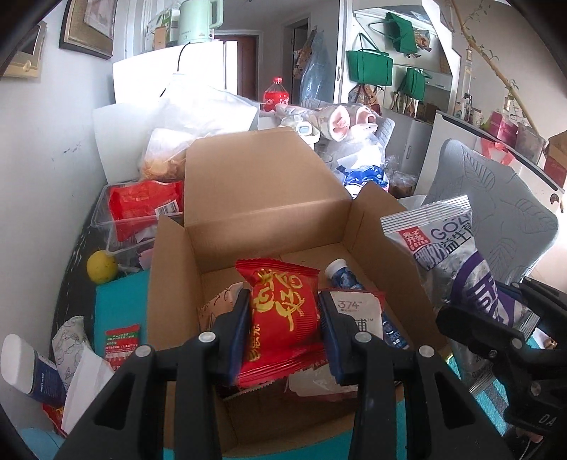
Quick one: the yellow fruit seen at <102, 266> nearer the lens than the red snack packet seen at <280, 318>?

nope

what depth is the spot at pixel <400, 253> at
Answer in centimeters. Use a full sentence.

The spot at pixel <400, 253> appears at a camera distance of 23.0 cm.

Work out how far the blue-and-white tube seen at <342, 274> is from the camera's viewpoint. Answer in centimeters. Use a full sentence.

The blue-and-white tube seen at <342, 274> has a depth from the camera of 26.4 cm.

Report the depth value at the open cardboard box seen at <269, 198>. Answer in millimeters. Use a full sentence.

The camera sees the open cardboard box seen at <269, 198> at a depth of 276 mm.

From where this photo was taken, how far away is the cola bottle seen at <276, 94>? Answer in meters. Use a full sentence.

Relative to the camera, the cola bottle seen at <276, 94> sits at a depth of 0.631 m.

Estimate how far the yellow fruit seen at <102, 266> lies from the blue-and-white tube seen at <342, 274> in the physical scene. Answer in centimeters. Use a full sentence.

The blue-and-white tube seen at <342, 274> and the yellow fruit seen at <102, 266> are 35.5 cm apart.

